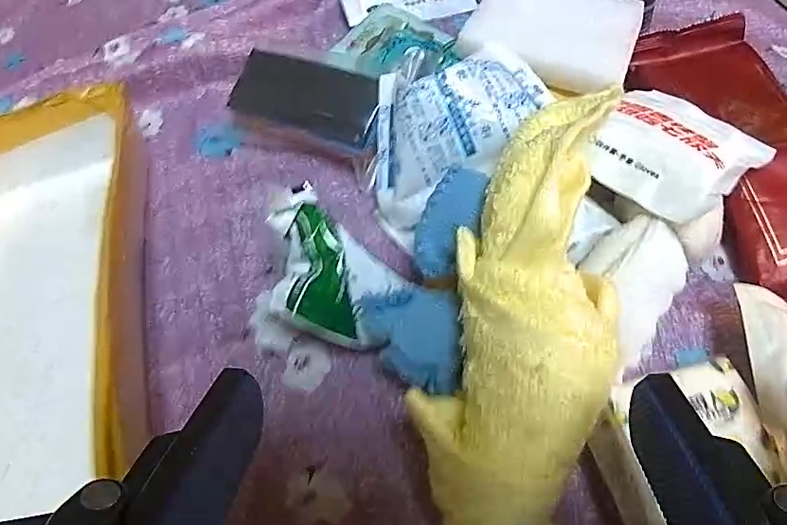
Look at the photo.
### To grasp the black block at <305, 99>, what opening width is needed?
33 mm

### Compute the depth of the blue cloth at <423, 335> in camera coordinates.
170 mm

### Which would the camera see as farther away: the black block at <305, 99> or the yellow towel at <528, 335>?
The black block

